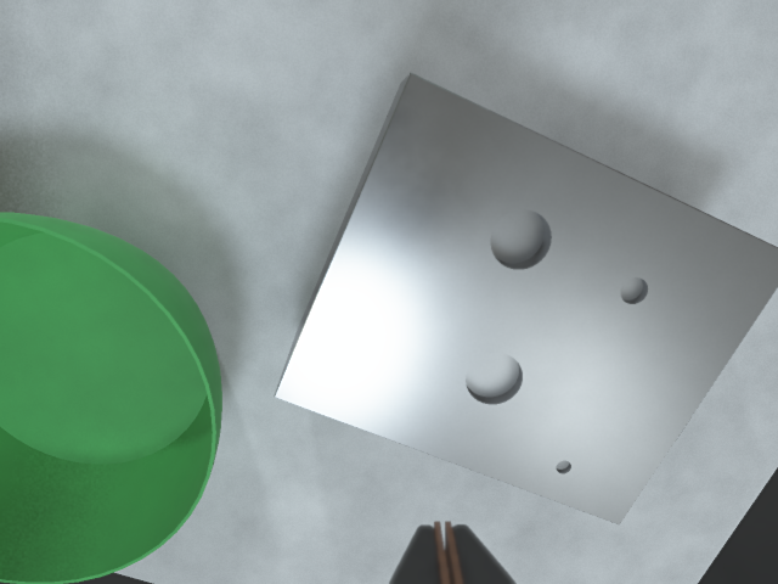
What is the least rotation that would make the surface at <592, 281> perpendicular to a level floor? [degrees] about 90 deg
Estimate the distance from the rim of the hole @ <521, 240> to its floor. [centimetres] about 1 cm
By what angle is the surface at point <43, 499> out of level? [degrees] about 71 deg
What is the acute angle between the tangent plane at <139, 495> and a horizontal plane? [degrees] about 71 deg
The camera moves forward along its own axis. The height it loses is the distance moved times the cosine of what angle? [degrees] about 18 deg
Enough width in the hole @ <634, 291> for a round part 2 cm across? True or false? false
